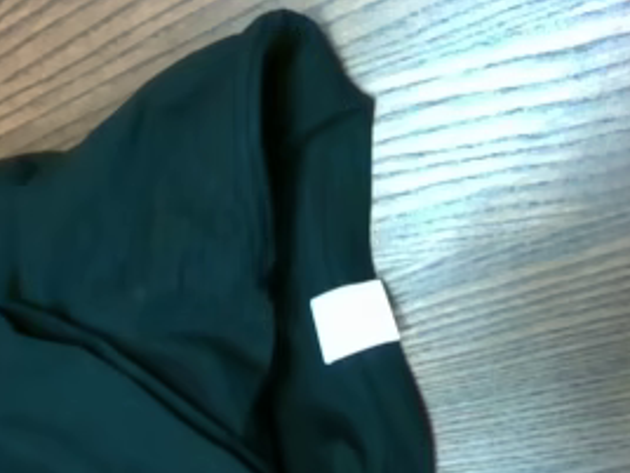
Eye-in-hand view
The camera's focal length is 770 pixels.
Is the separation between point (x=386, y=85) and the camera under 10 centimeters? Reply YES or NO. NO
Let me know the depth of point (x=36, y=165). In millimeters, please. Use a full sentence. In this image, the depth of point (x=36, y=165) is roughly 334 millimeters.
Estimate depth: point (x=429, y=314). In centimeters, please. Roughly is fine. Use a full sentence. Point (x=429, y=314) is at a depth of 30 centimeters.
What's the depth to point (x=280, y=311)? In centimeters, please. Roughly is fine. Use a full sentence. The z-distance from the camera to point (x=280, y=311) is 31 centimeters.
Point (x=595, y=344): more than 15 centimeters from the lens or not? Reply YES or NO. YES
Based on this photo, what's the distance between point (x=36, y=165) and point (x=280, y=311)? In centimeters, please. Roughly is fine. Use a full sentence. The 3D distance between point (x=36, y=165) and point (x=280, y=311) comes to 13 centimeters.
